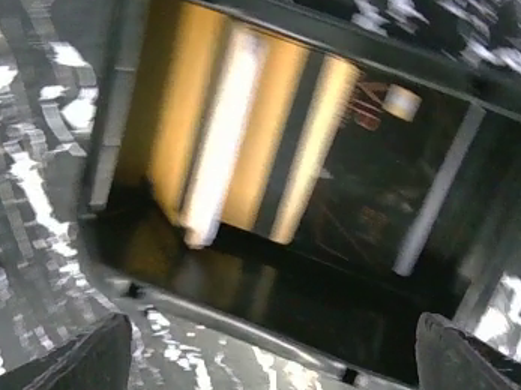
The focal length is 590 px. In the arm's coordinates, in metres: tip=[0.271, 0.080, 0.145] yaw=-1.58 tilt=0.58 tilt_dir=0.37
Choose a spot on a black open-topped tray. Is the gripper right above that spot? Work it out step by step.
Black open-topped tray: pixel (421, 194)
Spot straight below the gripper: (346, 203)
Error right in the image: about 0.034 m
Error up in the image: about 0.005 m
Image right, in the arm's axes = (cos(yaw), sin(yaw)) = (cos(-1.58), sin(-1.58)) = (-0.009, -1.000)
Image up, in the arm's axes = (-sin(yaw), cos(yaw)) = (1.000, -0.009)
Move = error right * image right + error up * image up = 0.034 * (-0.009, -1.000) + 0.005 * (1.000, -0.009) = (0.005, -0.034) m
Target = tip + move = (0.271, 0.080) + (0.005, -0.034) = (0.276, 0.046) m
Distance to move = sqrt(0.005^2 + (-0.034)^2) = 0.034 m
Lined up (within 0.02 m)? 0.034 >= 0.02, so no
